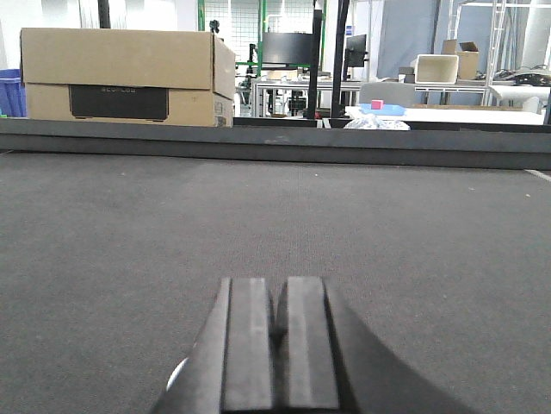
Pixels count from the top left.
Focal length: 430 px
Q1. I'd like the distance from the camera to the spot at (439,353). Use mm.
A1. 357 mm

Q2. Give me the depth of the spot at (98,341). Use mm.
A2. 363 mm

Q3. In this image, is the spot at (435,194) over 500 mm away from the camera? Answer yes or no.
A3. yes

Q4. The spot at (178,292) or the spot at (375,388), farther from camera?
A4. the spot at (178,292)

